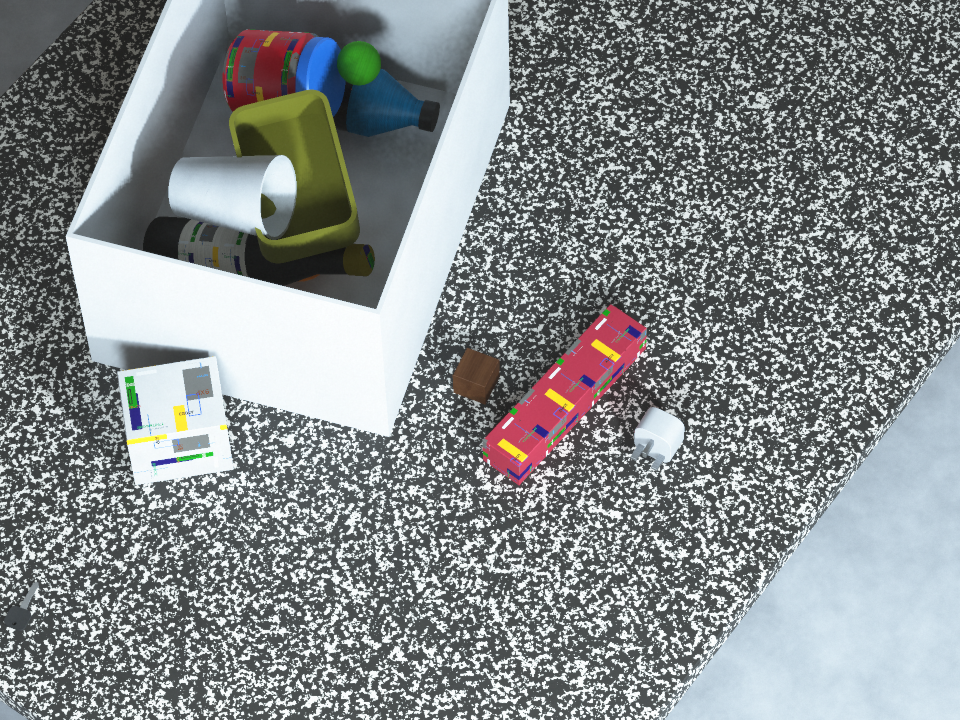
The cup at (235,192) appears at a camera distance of 11.0 ft.
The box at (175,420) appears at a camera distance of 11.1 ft.
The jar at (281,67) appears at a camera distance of 11.4 ft.
